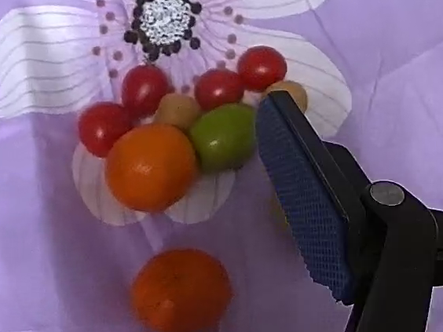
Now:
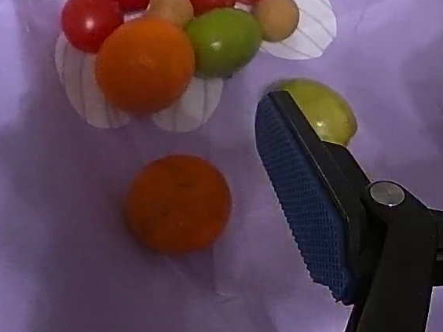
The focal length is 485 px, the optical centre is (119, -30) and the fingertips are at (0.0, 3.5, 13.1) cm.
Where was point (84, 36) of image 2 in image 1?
[97, 144]
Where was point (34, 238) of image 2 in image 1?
[52, 326]
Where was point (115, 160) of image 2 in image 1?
[127, 254]
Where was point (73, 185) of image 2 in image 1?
[87, 279]
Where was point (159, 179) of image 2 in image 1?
[155, 274]
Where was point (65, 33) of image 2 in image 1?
[82, 142]
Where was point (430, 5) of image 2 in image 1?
out of view
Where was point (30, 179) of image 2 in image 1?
[49, 276]
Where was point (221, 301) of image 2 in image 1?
out of view
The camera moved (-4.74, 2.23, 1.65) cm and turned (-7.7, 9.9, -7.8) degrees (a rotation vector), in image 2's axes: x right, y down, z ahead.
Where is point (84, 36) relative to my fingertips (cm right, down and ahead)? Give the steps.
Match in image 1: (97, 144)
Lens distortion: small
With the camera's turn undone = (97, 144) rotated by (7.7, -9.9, 7.8) degrees = (-5, 67)
Parallax in x = -5 - 84 = -89 px
Pixels from centre = -5 - 119 = -124 px
Depth = (focal length * move right - pixels from centre * move ahead) / parallax = (485 * (-4.74) - (-124) * 1.65) / (-89) = (-2298.9 - (-204.6)) / (-89) = -2094.3 / (-89) = 23.5 cm
Right of the camera = (x - centre x) * depth / focal length = (84 - 119) * 23.5 / 485 = -1.7 cm
Down from the camera = (y - centre y) * depth / focal length = (36 - (-30)) * 23.5 / 485 = 3.2 cm
From the fingertips = (right, down, depth) - fingertips = (-1.7, 3.2, 23.5) - (0.0, 3.5, 13.1) = (-1.7, -0.3, 10.4) cm
Would closing now pinch that exact spot? no
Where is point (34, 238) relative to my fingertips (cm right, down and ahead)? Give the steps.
Match in image 1: (52, 326)
Lens distortion: too large to triangulate
Estimated depth: about 16.5 cm
Right of the camera: about -3.3 cm
Down from the camera: about 10.4 cm
From the fingertips = (right, down, depth) - fingertips = (-3.3, 10.4, 16.5) - (0.0, 3.5, 13.1) = (-3.3, 6.9, 3.4) cm
Would closing now pinch that exact spot? no
